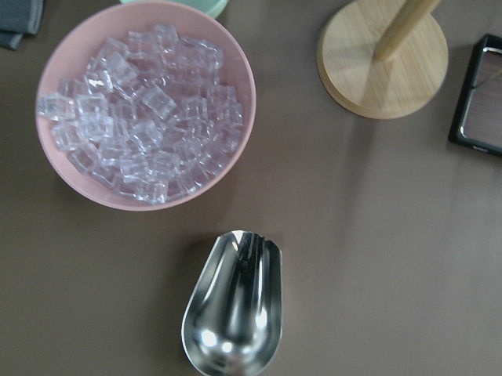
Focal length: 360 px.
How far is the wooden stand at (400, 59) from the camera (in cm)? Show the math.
Actual size ≈ 14.8 cm
Opposite edges: (318, 59), (447, 59)
Apparent size = 447 - 318 = 129 px
Distance from the camera = focal length · actual size / apparent size = 360 · 14.8 / 129 = 41.3 cm
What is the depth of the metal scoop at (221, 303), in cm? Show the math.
Actual size ≈ 9.4 cm
Opposite edges: (188, 303), (281, 303)
Apparent size = 281 - 188 = 93 px
Distance from the camera = focal length · actual size / apparent size = 360 · 9.4 / 93 = 36.4 cm
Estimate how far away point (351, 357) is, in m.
0.388
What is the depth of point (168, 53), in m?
0.374
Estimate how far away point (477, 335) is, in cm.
38.9
